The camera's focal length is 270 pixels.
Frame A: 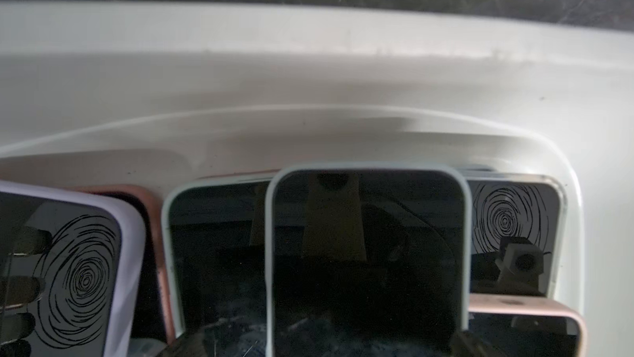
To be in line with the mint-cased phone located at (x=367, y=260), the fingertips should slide 0.6 inches right.
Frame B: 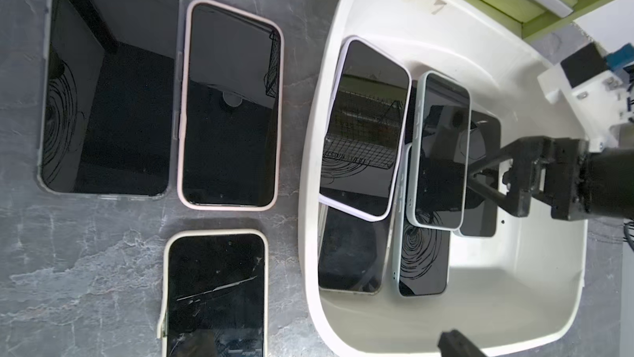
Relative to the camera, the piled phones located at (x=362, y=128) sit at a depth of 9.2 inches.
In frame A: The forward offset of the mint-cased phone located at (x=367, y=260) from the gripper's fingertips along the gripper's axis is 0.5 inches.
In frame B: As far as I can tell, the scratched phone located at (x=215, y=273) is 8.1 inches from the camera.
